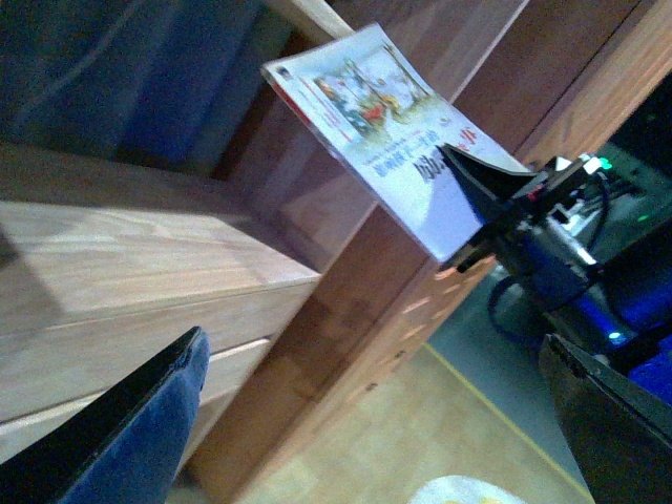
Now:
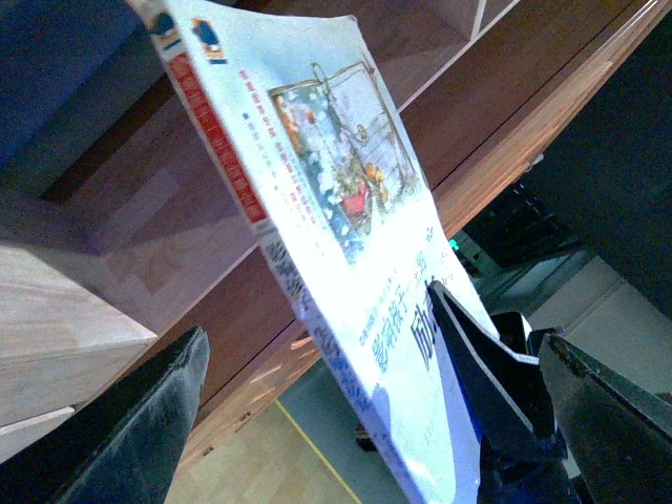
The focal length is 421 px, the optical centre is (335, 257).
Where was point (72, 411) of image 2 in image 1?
[268, 341]
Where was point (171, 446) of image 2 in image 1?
on the gripper
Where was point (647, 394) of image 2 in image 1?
on the gripper
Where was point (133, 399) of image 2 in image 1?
on the gripper
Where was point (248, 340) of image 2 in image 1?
[396, 274]
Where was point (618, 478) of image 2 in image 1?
on the gripper
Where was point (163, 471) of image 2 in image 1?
on the gripper
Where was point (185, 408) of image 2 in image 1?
on the gripper
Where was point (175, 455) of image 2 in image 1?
on the gripper
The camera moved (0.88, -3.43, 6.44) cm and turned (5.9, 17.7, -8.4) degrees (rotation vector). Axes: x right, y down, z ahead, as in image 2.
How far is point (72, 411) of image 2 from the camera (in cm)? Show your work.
Match in image 1: (268, 341)
Lens distortion: small
Without the rotation = (268, 341) rotated by (-5.9, -17.7, 8.4) degrees = (102, 377)
Parallax in y = 377 - 411 = -34 px
Pixels from centre = 377 - 257 = 120 px
Depth = (focal length × move down - pixels from centre × move ahead) / parallax = (421 × (-3.43) - 120 × 6.44) / (-34) = (-1444.03 - 772.8) / (-34) = -2216.83 / (-34) = 65.2 cm
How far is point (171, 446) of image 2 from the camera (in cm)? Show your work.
Match in image 1: it moves with the camera, so can't triangulate
Estimated depth ≈ 8.4 cm
